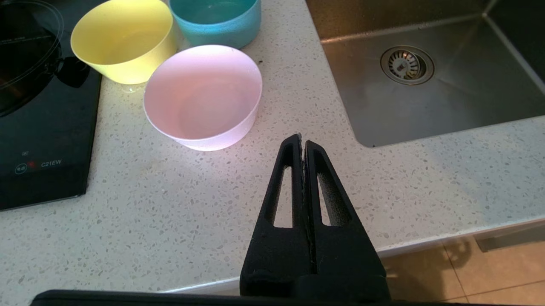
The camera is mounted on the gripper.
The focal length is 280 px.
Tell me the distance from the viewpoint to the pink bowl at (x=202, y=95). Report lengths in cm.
31.4 cm.

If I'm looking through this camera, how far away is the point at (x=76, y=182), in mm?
285 mm.

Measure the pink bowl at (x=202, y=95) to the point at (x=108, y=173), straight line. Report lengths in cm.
13.0 cm.

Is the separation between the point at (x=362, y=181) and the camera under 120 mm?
No.

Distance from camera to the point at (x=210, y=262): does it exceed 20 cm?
Yes.

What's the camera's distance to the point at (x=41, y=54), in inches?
14.7 in.

